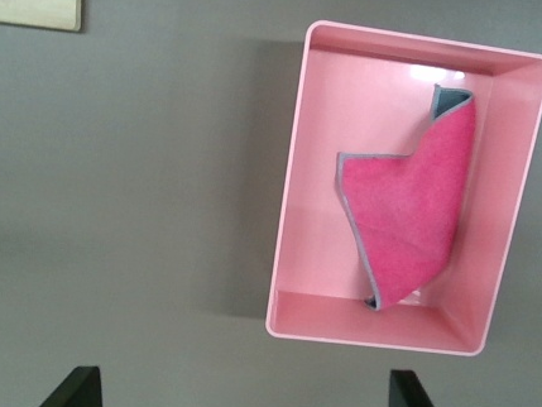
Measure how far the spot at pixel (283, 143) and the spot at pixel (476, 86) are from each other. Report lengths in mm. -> ~236 mm
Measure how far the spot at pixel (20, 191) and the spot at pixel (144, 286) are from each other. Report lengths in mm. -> ~182 mm
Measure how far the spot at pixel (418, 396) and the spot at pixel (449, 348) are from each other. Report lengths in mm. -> ~443 mm
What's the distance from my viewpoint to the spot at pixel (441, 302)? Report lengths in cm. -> ~61.8 cm
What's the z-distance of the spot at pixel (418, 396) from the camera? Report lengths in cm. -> ~12.9 cm
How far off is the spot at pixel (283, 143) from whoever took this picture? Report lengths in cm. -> ~57.2 cm
